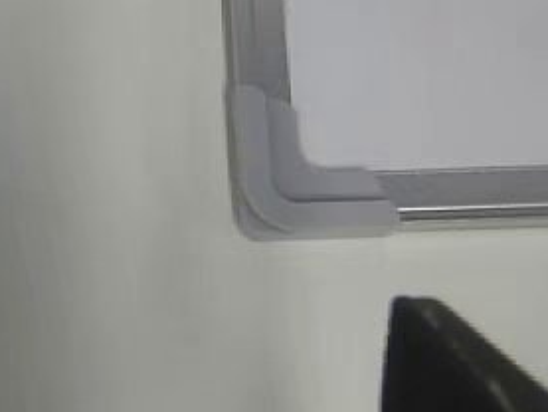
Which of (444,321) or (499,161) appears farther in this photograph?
(499,161)

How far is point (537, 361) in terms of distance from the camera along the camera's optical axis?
1.055ft

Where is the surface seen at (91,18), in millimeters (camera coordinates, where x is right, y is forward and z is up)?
(-61, 321, 63)

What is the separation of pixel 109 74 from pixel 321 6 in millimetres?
74

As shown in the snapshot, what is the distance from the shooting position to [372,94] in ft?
1.059

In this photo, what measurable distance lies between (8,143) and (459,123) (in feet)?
0.480

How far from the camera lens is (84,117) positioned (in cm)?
31.4

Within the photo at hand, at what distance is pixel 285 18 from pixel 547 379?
13.8 centimetres

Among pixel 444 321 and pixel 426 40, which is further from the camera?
pixel 426 40

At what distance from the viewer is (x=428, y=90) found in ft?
1.066

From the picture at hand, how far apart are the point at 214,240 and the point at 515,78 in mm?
111

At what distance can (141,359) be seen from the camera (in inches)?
11.90

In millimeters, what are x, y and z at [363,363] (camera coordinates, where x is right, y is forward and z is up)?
(26, 312, -48)

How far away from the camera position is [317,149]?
1.040 ft

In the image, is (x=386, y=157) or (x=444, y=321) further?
(x=386, y=157)

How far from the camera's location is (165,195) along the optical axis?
12.31 inches

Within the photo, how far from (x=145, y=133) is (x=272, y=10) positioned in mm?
59

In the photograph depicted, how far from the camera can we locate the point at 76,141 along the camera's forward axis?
12.31 inches

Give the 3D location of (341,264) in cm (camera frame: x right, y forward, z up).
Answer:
(2.1, 31.7, -1.8)

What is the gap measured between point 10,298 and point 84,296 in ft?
0.076

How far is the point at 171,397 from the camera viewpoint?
0.301 meters
